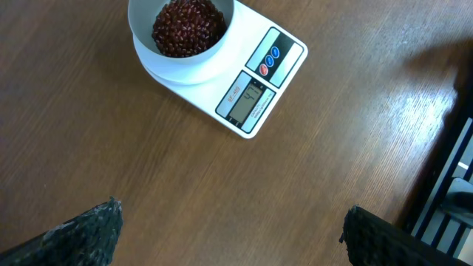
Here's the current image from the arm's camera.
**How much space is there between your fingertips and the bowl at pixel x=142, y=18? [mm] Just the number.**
277

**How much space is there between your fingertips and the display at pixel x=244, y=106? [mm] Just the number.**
234

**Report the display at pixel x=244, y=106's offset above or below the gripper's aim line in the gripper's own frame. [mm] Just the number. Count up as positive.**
-36

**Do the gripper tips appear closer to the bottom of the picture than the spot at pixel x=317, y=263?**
no

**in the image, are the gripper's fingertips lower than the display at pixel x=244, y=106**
yes

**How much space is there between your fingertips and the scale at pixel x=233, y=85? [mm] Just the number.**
244

